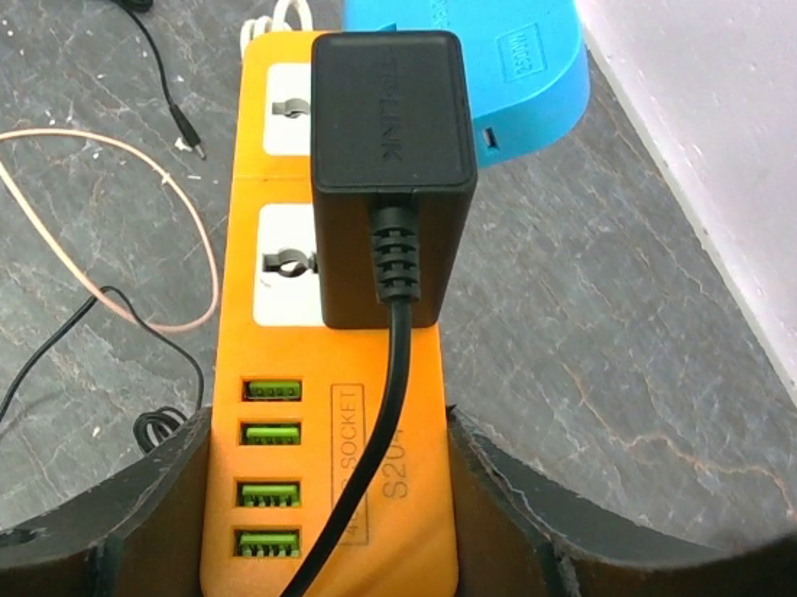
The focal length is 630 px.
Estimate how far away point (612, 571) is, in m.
0.053
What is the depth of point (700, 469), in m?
0.467
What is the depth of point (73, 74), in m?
0.379
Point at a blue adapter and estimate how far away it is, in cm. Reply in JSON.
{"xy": [522, 42], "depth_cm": 13.3}
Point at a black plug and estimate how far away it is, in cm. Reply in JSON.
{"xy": [394, 159], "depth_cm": 9.6}
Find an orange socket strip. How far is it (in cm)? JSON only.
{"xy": [385, 584], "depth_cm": 11.3}
